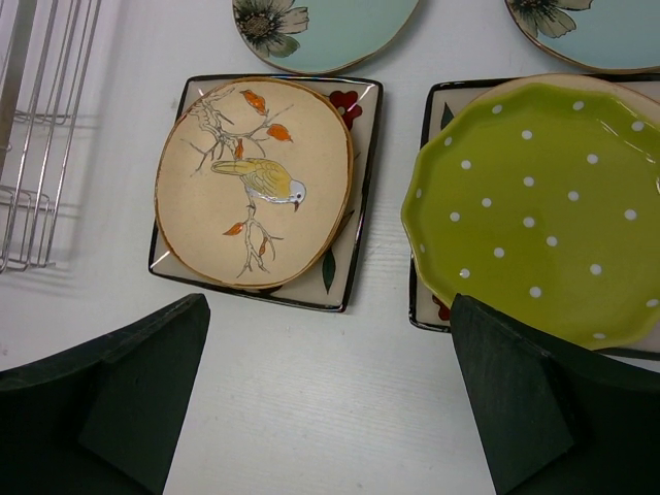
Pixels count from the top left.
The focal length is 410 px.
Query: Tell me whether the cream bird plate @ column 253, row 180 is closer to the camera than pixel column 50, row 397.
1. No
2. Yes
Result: 1. No
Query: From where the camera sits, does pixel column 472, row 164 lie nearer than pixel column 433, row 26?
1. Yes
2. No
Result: 1. Yes
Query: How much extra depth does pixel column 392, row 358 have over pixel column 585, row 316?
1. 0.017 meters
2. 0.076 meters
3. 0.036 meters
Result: 2. 0.076 meters
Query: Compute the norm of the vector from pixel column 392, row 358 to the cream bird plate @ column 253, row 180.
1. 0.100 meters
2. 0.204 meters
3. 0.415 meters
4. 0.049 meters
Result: 2. 0.204 meters
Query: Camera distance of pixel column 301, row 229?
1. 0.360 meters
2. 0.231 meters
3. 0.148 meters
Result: 1. 0.360 meters
